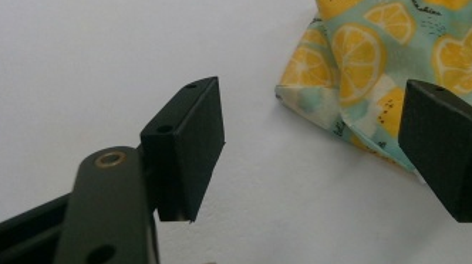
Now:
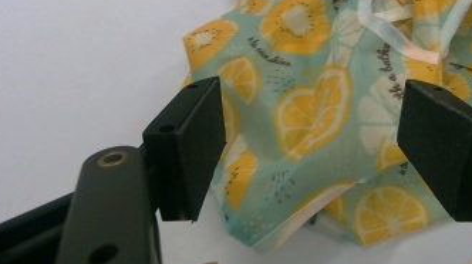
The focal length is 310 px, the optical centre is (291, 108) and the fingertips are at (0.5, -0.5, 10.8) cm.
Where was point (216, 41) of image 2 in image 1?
out of view
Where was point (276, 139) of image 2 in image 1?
[434, 76]
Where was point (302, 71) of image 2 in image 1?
[449, 23]
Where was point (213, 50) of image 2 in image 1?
out of view
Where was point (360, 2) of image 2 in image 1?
out of view
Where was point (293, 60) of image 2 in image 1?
[441, 11]
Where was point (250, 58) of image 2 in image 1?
[403, 4]
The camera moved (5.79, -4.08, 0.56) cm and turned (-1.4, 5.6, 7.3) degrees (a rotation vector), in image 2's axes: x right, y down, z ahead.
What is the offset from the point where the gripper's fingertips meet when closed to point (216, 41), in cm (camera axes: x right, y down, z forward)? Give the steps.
Match in image 1: out of view, so can't triangulate
Depth ≈ 19.0 cm
Right of the camera = (x - centre x) × depth / focal length = (216 - 291) × 19.0 / 310 = -4.6 cm
Down from the camera = (y - centre y) × depth / focal length = (41 - 108) × 19.0 / 310 = -4.1 cm
From the fingertips = (right, down, depth) - fingertips = (-4.6, -4.1, 19.0) - (0.5, -0.5, 10.8) = (-5.1, -3.6, 8.2) cm
Would closing now pinch that exact spot? no
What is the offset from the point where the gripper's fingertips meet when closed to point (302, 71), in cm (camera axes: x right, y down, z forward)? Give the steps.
Match in image 1: (449, 23)
Lens distortion: small
With the camera's turn undone = (449, 23) rotated by (1.4, -5.6, -7.3) degrees = (402, 2)
Parallax in x = 402 - 302 = 100 px
Pixels from centre = 402 - 291 = 111 px
Depth = (focal length × move right - pixels from centre × move ahead) / parallax = (310 × 5.79 - 111 × 0.56) / 100 = (1794.9 - 62.16) / 100 = 1732.74 / 100 = 17.3 cm
Right of the camera = (x - centre x) × depth / focal length = (302 - 291) × 17.3 / 310 = 0.6 cm
Down from the camera = (y - centre y) × depth / focal length = (71 - 108) × 17.3 / 310 = -2.1 cm
From the fingertips = (right, down, depth) - fingertips = (0.6, -2.1, 17.3) - (0.5, -0.5, 10.8) = (0.1, -1.6, 6.5) cm
Would closing now pinch that exact spot? no
